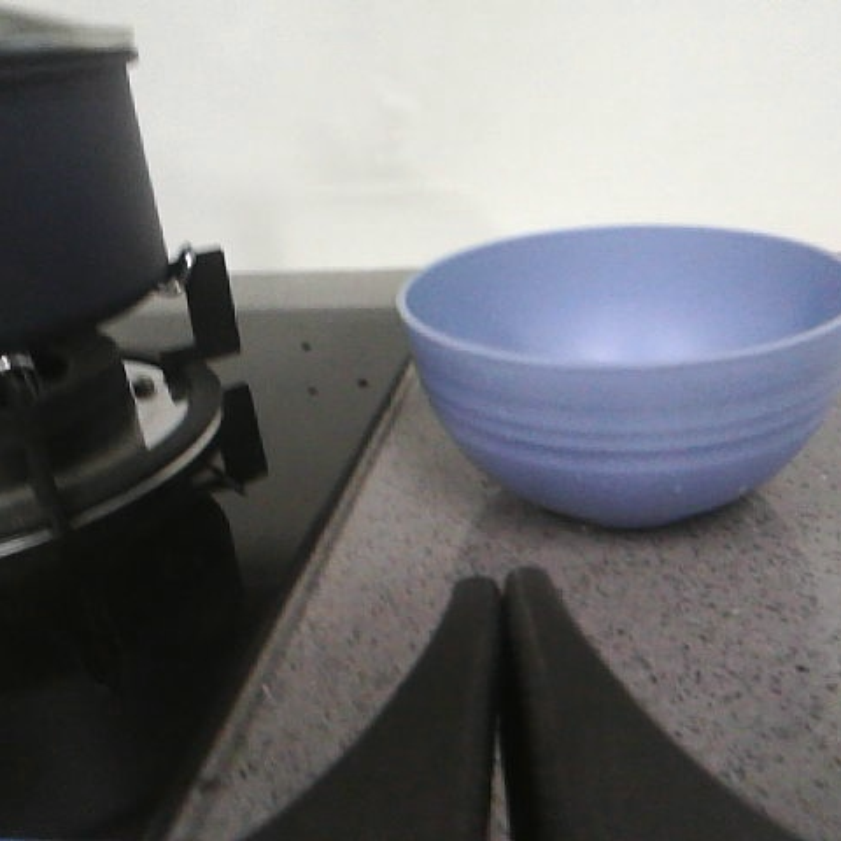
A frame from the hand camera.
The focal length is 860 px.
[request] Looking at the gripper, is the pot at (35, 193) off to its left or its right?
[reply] Left
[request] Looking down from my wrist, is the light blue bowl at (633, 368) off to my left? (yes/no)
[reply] No
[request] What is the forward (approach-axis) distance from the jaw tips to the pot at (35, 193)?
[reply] 17.7 centimeters
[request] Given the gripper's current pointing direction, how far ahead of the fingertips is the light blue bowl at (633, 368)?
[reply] 10.5 centimeters
